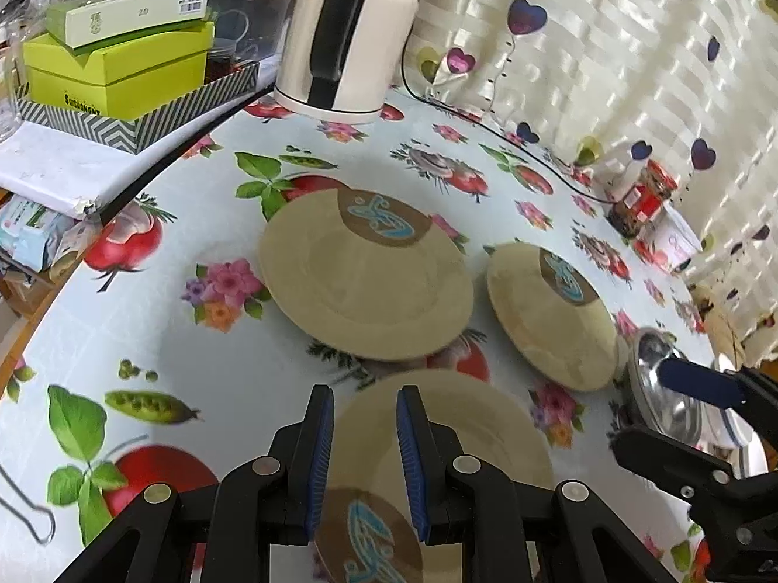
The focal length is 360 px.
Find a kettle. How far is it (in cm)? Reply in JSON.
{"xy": [327, 83], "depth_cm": 34.1}
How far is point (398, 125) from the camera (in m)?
0.429
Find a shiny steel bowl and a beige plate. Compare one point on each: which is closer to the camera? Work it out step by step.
Shiny steel bowl: pixel (642, 389), depth ≈ 21.7 cm
Beige plate: pixel (362, 270), depth ≈ 24.5 cm
Compare the depths: 21.7 < 24.5
Closer to the camera: shiny steel bowl
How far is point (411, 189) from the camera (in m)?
0.334
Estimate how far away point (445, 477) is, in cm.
7.5
